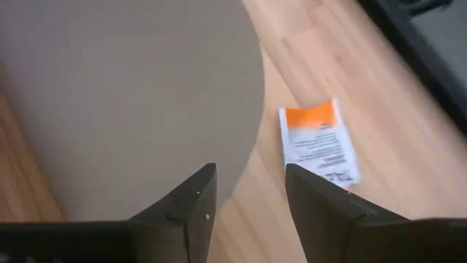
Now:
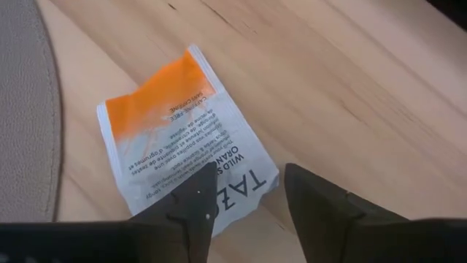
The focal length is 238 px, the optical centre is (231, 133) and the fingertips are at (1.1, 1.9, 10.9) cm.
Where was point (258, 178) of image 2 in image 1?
[350, 175]
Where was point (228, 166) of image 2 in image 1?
[336, 163]
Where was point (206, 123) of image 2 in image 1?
[331, 137]
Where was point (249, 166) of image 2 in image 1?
[347, 167]
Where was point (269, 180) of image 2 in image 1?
[355, 178]
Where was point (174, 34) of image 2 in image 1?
[323, 90]
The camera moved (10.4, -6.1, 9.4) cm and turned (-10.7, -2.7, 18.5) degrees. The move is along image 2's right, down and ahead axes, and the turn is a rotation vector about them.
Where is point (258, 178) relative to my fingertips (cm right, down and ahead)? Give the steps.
Same point in image 1: (350, 175)
Lens distortion: small
With the camera's turn undone = (350, 175) rotated by (10.7, 2.7, -18.5) degrees = (364, 89)
Shift in x = 364 - 258 = 106 px
Pixels from centre = 364 - 231 = 133 px
Depth = (focal length * move right - pixels from centre * move ahead) / shift = (238 * 10.4 - 133 * 9.4) / 106 = (2475.2 - 1250.2) / 106 = 1225 / 106 = 11.6 cm
Right of the camera = (x - centre x) * depth / focal length = (258 - 231) * 11.6 / 238 = 1.3 cm
Down from the camera = (y - centre y) * depth / focal length = (178 - 133) * 11.6 / 238 = 2.2 cm
From the fingertips = (right, down, depth) - fingertips = (1.3, 2.2, 11.6) - (1.1, 1.9, 10.9) = (0.2, 0.3, 0.7) cm
Would the fingertips close on that exact spot? maybe
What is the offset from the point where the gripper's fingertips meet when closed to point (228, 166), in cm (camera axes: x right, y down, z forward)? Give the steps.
Same point in image 1: (336, 163)
Lens distortion: small
With the camera's turn undone = (336, 163) rotated by (10.7, 2.7, -18.5) degrees = (347, 82)
Shift in x = 347 - 228 = 119 px
Pixels from centre = 347 - 231 = 116 px
Depth = (focal length * move right - pixels from centre * move ahead) / shift = (238 * 10.4 - 116 * 9.4) / 119 = (2475.2 - 1090.4) / 119 = 1384.8 / 119 = 11.6 cm
Right of the camera = (x - centre x) * depth / focal length = (228 - 231) * 11.6 / 238 = -0.1 cm
Down from the camera = (y - centre y) * depth / focal length = (166 - 133) * 11.6 / 238 = 1.6 cm
From the fingertips = (right, down, depth) - fingertips = (-0.1, 1.6, 11.6) - (1.1, 1.9, 10.9) = (-1.2, -0.3, 0.7) cm
Would the fingertips close on that exact spot? maybe
